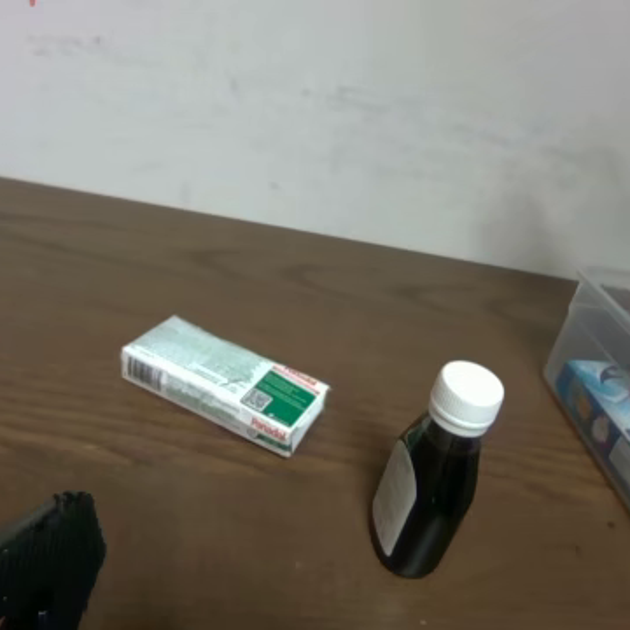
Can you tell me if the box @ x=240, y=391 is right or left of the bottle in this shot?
Left.
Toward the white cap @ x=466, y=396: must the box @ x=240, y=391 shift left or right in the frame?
Right.
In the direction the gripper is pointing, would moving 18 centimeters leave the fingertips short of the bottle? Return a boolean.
False
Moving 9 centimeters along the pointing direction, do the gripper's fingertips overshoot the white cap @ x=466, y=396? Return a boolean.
False
